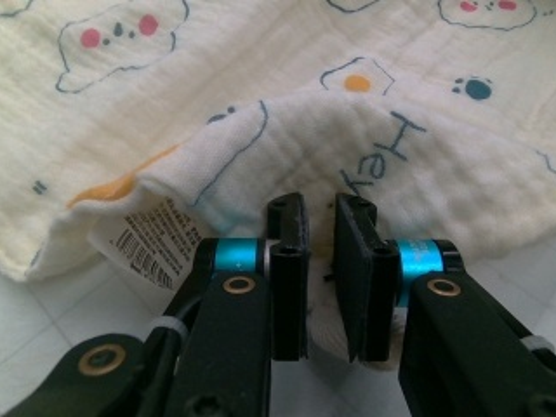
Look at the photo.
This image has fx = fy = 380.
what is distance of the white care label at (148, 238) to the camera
Around 3.7in
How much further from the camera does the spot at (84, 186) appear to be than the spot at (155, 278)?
Around 1.3in
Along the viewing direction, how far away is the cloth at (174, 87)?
Around 5.9in
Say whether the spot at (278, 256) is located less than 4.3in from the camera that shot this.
Yes
